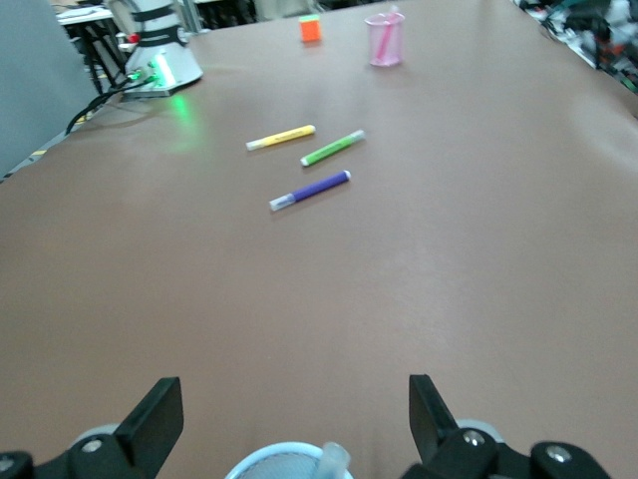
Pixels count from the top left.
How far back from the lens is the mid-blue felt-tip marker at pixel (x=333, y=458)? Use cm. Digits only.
22
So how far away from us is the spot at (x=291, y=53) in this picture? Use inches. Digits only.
47
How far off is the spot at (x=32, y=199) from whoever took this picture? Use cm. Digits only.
71
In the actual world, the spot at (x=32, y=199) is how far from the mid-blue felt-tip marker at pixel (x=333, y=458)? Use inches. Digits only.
30
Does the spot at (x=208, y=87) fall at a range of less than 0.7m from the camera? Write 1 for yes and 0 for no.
0
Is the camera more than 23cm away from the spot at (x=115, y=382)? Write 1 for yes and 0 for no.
1
